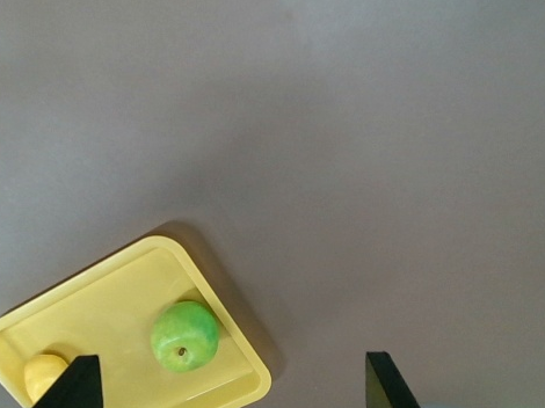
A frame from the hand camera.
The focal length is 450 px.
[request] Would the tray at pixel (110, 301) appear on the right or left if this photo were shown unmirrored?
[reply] left
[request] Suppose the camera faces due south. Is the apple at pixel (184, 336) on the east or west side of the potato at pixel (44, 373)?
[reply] west
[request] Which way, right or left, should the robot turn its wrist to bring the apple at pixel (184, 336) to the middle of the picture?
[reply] left
